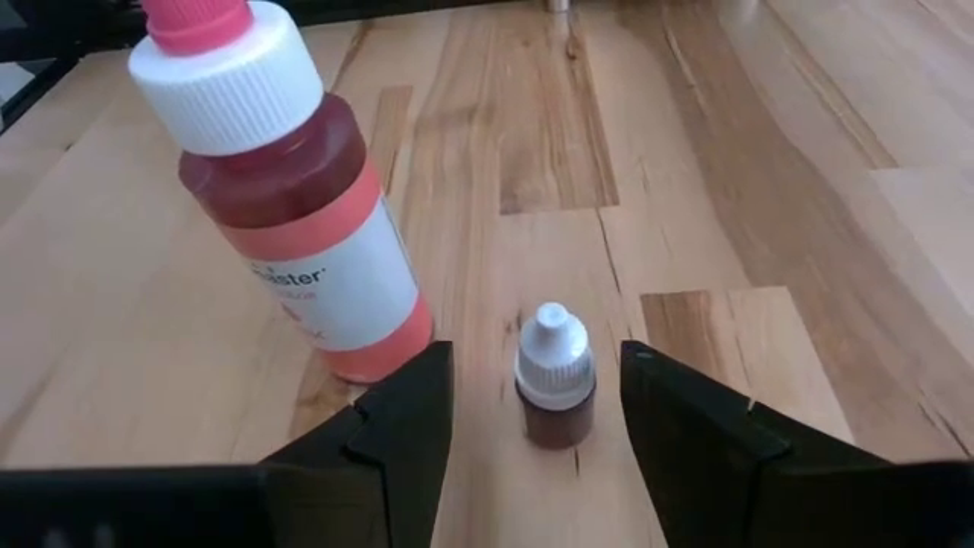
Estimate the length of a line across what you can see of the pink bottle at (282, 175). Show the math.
Physical size ≈ 3.2 cm
Edge pixels: (215, 220), (357, 126)
Apparent size = sqrt((357 - 215)^2 + (220 - 126)^2) = 170 px
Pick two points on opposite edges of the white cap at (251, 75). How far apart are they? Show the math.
Physical size ≈ 2.6 cm
Edge pixels: (153, 108), (309, 56)
Apparent size = sqrt((309 - 153)^2 + (108 - 56)^2) = 164 px
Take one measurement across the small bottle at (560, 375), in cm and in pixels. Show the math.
Physical size ≈ 1.6 cm
Edge pixels: (517, 379), (594, 372)
Apparent size = sqrt((594 - 517)^2 + (379 - 372)^2) = 77 px
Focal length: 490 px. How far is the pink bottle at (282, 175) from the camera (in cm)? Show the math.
Distance = focal length * physical size / apparent size = 490 * 3.2 / 170 = 9.2 cm
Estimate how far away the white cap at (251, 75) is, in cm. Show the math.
Distance = focal length * physical size / apparent size = 490 * 2.6 / 164 = 7.8 cm
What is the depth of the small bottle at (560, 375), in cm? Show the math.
Distance = focal length * physical size / apparent size = 490 * 1.6 / 77 = 10.2 cm
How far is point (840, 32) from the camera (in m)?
0.23
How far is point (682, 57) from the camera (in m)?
0.23
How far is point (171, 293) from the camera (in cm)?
17.5
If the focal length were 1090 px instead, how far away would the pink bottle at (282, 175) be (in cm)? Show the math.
Distance = focal length * physical size / apparent size = 1090 * 3.2 / 170 = 20.5 cm
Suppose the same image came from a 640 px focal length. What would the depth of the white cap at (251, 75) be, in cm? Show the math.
Distance = focal length * physical size / apparent size = 640 * 2.6 / 164 = 10.1 cm
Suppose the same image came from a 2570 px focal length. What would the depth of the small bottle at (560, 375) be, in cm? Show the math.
Distance = focal length * physical size / apparent size = 2570 * 1.6 / 77 = 53.4 cm
